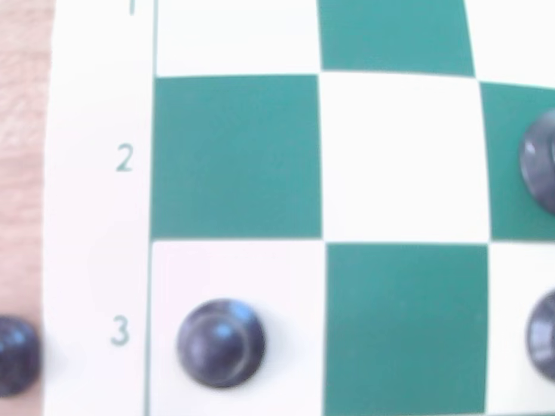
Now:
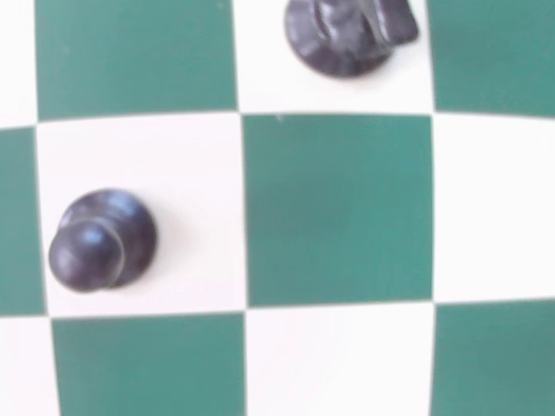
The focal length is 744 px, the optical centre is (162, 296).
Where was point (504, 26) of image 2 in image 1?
out of view
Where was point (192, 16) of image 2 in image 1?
[466, 329]
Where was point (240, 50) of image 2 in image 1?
[501, 361]
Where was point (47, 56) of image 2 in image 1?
[342, 358]
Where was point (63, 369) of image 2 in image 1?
out of view
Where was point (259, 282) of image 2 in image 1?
out of view
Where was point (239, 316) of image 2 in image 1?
out of view
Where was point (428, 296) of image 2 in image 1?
out of view
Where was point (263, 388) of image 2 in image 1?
out of view
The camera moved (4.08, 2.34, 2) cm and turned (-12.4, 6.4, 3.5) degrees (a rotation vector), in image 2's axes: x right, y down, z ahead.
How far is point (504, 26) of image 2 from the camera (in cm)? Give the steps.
Same point in image 1: out of view, so can't triangulate
Depth by eye ≈ 12.2 cm
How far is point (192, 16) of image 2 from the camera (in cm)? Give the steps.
Same point in image 1: (466, 329)
Lens distortion: too large to triangulate
Depth by eye ≈ 12.6 cm
